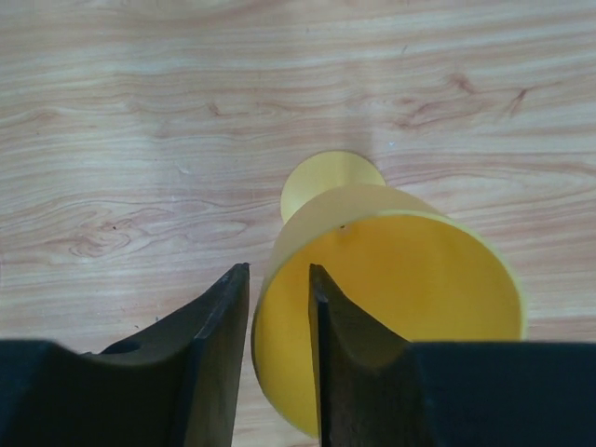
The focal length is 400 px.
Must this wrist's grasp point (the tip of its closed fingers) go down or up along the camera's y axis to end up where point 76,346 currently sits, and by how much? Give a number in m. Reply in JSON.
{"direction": "down", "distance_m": 0.077}

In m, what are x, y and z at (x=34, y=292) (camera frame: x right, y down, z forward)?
(-0.196, 0.052, 0.295)

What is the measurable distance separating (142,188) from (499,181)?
0.244 metres

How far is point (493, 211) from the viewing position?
0.911 ft

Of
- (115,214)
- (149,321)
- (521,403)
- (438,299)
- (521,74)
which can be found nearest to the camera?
(521,403)

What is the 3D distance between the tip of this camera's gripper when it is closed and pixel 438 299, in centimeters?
6.1

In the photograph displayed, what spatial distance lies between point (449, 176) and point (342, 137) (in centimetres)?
7.8

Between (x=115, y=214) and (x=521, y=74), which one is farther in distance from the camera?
(x=115, y=214)

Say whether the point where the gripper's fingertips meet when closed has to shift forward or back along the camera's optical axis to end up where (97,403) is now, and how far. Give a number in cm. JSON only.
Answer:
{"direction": "back", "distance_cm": 10.5}

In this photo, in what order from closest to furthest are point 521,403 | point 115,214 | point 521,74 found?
1. point 521,403
2. point 521,74
3. point 115,214

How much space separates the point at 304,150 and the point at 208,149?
64mm

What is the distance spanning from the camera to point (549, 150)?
0.266m

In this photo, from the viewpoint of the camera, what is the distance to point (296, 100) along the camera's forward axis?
0.257 meters

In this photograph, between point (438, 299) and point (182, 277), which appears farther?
point (182, 277)

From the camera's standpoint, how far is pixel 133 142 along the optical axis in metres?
0.265

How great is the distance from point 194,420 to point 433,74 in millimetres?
246

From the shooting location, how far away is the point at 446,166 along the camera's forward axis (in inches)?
10.58

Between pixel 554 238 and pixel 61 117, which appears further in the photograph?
pixel 554 238

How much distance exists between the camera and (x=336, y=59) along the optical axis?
25.0 centimetres

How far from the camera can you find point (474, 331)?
13.3cm

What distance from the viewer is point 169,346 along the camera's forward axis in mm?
75

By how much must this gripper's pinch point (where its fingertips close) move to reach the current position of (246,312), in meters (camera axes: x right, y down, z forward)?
(-0.011, 0.012, -0.008)

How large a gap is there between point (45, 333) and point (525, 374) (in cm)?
35.4

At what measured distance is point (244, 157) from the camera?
10.52 inches

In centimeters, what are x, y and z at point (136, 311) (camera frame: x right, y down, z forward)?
(-12.1, 6.6, 29.9)

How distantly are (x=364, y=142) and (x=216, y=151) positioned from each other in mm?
98

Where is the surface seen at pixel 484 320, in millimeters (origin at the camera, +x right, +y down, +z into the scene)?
(60, 31, 129)
